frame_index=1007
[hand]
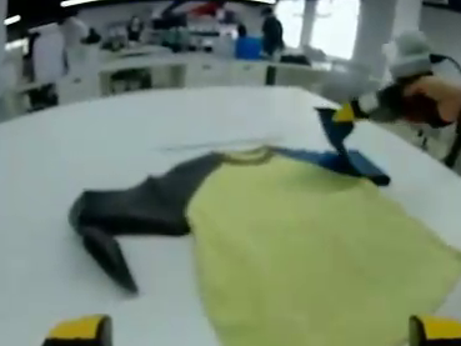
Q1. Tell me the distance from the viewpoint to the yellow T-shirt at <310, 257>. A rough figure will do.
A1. 29 cm.

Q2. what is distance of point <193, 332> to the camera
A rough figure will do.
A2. 21 cm.

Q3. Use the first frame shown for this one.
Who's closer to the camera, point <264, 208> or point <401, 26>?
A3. Point <264, 208>.

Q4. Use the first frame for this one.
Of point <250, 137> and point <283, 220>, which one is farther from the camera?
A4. Point <250, 137>.

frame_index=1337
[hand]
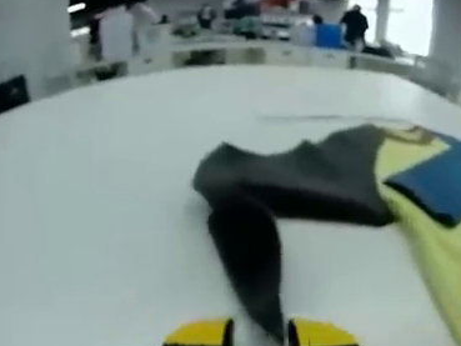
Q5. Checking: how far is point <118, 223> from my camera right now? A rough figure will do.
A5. 21 cm.

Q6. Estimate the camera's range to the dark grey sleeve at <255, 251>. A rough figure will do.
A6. 16 cm.

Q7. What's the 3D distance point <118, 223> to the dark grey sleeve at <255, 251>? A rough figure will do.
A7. 12 cm.

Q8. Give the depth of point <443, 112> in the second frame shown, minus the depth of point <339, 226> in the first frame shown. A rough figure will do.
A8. 18 cm.

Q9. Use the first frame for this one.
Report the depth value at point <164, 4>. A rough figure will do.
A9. 480 cm.

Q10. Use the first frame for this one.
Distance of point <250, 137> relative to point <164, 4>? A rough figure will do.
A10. 572 cm.

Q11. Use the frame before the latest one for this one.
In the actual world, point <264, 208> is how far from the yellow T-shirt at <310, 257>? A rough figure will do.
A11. 11 cm.

